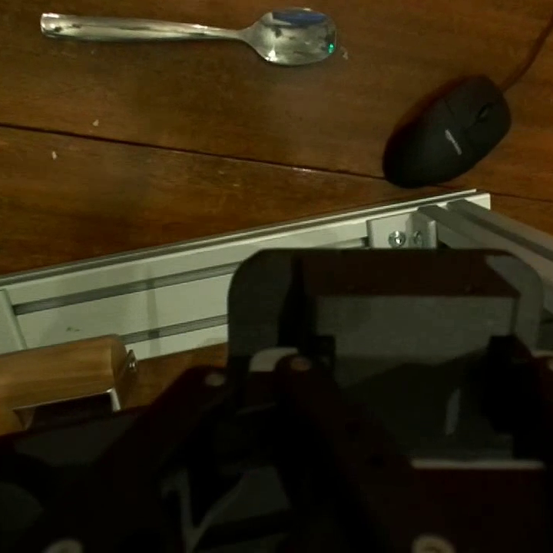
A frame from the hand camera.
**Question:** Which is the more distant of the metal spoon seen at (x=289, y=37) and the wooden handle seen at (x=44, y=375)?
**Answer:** metal spoon

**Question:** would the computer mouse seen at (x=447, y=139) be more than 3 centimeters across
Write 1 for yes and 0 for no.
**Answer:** 1

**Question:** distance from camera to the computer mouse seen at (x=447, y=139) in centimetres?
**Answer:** 43.3

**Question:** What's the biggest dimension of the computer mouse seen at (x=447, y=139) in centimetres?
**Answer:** 10.7

